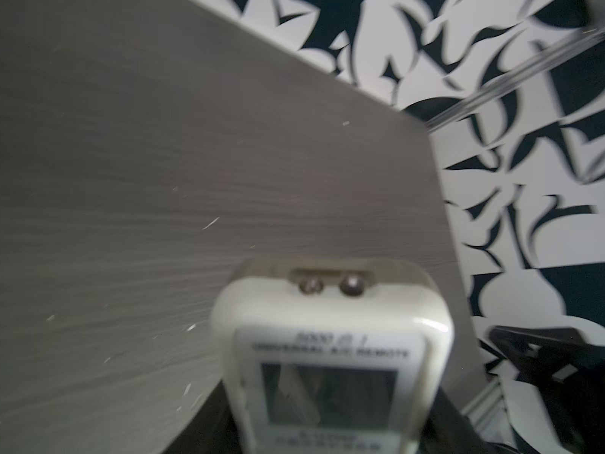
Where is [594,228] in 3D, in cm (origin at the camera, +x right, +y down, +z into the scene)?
(65.6, 0.5, 51.3)

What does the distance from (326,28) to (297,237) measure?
0.399 meters

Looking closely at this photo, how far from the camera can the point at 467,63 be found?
1.957 ft

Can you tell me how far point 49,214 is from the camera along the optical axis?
26.3cm

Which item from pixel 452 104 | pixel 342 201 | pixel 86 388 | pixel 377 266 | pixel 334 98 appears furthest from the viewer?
pixel 452 104

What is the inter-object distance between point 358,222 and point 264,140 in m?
0.228

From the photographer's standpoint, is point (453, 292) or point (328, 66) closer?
point (328, 66)

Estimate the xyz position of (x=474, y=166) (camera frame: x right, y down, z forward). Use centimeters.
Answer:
(52.4, -17.2, 72.0)

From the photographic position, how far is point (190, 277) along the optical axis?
1.036 feet

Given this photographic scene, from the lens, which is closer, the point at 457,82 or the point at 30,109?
the point at 30,109

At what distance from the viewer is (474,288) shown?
2.354 feet

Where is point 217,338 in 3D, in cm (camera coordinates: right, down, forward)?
(-1.8, 2.2, 5.7)

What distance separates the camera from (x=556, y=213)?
56.6cm

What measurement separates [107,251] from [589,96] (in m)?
0.945

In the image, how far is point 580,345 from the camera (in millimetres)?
206

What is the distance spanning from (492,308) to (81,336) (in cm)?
86.0

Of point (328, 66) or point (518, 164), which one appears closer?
point (328, 66)

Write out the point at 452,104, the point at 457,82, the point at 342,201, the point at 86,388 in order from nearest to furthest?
1. the point at 86,388
2. the point at 342,201
3. the point at 457,82
4. the point at 452,104

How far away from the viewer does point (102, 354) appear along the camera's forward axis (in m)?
0.262

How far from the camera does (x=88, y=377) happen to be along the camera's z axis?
0.254 meters

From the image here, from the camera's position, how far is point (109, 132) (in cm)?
30.3

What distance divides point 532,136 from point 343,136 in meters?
0.520

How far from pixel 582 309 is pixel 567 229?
17.1 cm
